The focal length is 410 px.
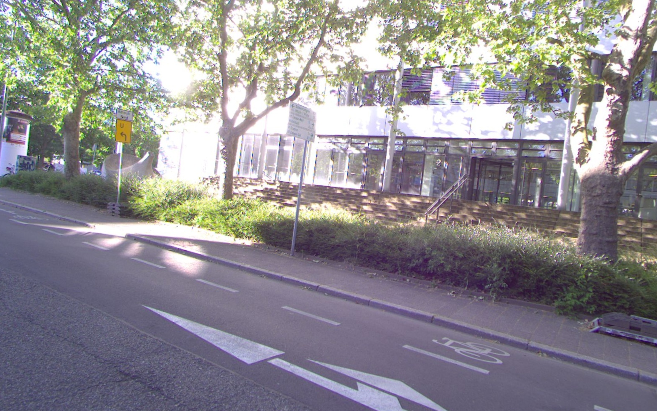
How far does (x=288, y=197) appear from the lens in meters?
20.3

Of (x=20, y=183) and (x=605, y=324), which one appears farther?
(x=20, y=183)

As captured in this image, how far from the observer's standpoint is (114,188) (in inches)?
606

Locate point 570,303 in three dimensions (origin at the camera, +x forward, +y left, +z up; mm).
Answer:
(6799, -4123, -1609)

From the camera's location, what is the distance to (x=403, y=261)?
8860 mm

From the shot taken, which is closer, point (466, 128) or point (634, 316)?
point (634, 316)

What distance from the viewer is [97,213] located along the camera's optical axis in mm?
15192

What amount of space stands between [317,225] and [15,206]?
11.7 meters

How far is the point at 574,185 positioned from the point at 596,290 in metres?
13.5

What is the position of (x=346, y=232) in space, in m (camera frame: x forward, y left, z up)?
(10.62, -0.50, -0.66)

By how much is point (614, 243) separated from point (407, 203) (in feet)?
34.9

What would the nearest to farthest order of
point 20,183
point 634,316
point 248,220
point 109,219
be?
1. point 634,316
2. point 248,220
3. point 109,219
4. point 20,183

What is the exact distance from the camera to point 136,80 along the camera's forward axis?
21.1m

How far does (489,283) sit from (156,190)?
36.3 feet

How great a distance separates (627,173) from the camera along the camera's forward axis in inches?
282

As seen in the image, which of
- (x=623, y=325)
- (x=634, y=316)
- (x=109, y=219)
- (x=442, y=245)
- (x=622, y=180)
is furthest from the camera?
(x=109, y=219)

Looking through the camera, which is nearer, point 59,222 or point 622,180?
point 622,180

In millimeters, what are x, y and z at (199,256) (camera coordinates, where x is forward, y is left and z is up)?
(9490, 2863, -1106)

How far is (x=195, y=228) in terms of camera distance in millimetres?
12817

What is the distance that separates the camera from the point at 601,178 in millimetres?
7193

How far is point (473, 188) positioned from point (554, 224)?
7.77 m

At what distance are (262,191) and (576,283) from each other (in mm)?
16759

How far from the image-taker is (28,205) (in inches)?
616
